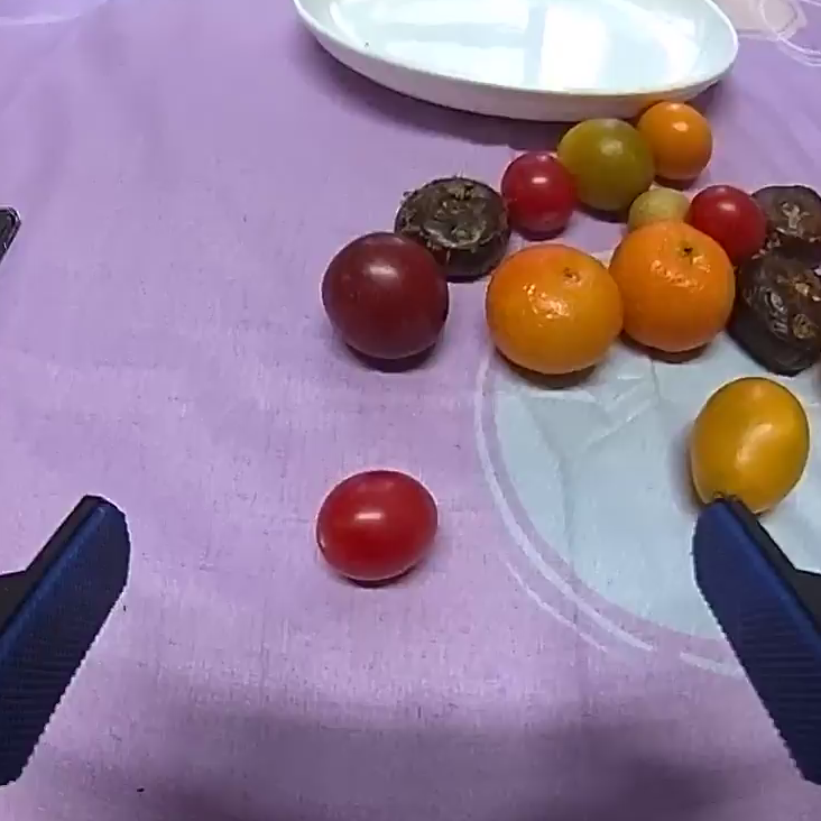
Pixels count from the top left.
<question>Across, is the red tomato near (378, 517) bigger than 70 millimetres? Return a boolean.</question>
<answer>False</answer>
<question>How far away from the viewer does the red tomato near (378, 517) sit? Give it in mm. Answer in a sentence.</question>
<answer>Along the camera's viewing axis, the red tomato near (378, 517) is 161 millimetres out.</answer>
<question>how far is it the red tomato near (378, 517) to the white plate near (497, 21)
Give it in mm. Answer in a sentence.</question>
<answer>The distance of the red tomato near (378, 517) from the white plate near (497, 21) is about 331 millimetres.</answer>
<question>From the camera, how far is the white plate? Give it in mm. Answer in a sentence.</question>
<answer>Looking through the camera, the white plate is about 393 millimetres away.</answer>
